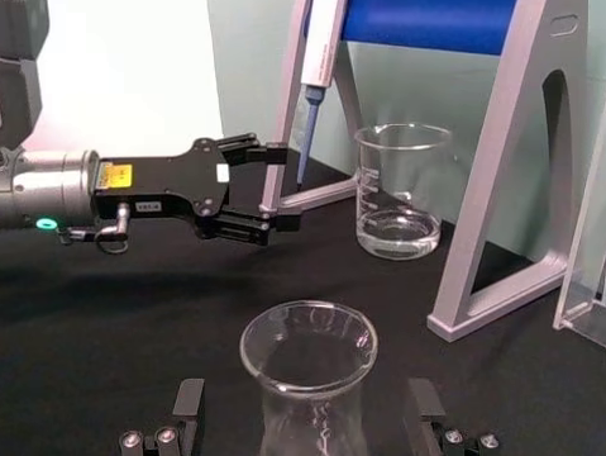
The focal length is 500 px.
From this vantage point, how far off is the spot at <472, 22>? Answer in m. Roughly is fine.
0.36 m.
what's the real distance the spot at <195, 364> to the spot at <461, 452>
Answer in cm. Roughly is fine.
27 cm.
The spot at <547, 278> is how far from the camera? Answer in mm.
435 mm.
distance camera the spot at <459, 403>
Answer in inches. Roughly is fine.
13 in.
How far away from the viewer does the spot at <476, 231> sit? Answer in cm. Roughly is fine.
36 cm.
